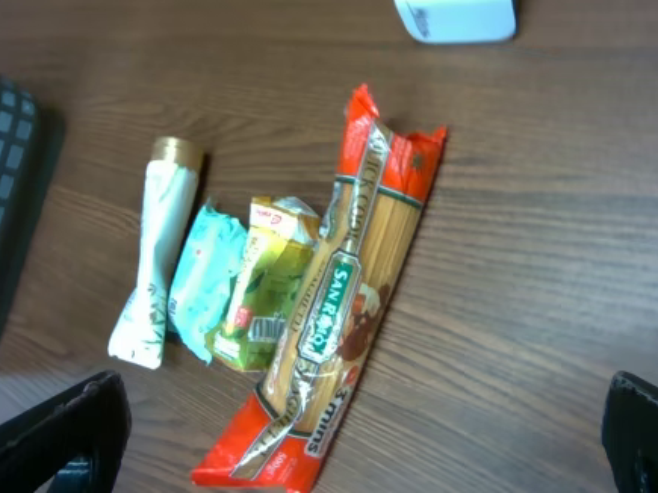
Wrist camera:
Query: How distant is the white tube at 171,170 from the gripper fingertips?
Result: 41.2 centimetres
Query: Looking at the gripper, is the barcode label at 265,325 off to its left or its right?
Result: Left
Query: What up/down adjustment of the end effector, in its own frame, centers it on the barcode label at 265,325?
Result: 16.4 centimetres down
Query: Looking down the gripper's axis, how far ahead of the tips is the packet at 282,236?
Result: 26.2 centimetres
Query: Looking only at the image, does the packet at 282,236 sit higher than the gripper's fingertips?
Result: Yes
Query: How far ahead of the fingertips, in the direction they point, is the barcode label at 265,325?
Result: 24.2 centimetres
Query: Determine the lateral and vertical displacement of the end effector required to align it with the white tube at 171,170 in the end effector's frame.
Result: 18.1 centimetres left / 7.7 centimetres down
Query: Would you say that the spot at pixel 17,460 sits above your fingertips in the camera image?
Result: No
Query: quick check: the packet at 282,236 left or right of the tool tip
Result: Left
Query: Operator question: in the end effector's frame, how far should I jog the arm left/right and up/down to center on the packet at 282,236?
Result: 6.3 centimetres left / 9.6 centimetres down
